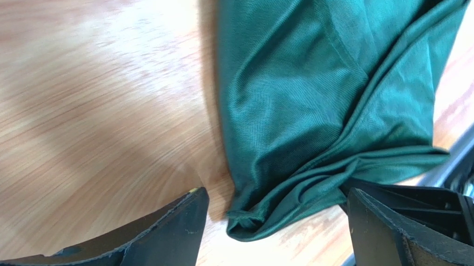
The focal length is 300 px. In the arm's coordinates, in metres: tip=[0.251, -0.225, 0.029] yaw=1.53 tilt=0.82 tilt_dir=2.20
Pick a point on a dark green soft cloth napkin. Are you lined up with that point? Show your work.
Dark green soft cloth napkin: pixel (333, 51)
Where the gripper would land if lowered straight down: (249, 180)
Error right in the image: about 0.066 m
Error up in the image: about 0.064 m
Image right, in the arm's axes = (cos(yaw), sin(yaw)) = (cos(1.53), sin(1.53)) = (0.041, 0.999)
Image up, in the arm's axes = (-sin(yaw), cos(yaw)) = (-0.999, 0.041)
Move = error right * image right + error up * image up = 0.066 * (0.041, 0.999) + 0.064 * (-0.999, 0.041) = (-0.061, 0.069) m
Goal = tip + move = (0.251, -0.225) + (-0.061, 0.069) = (0.190, -0.156) m
Distance to move = sqrt((-0.061)^2 + 0.069^2) = 0.092 m
Lined up (within 0.02 m)? 0.092 >= 0.02, so no
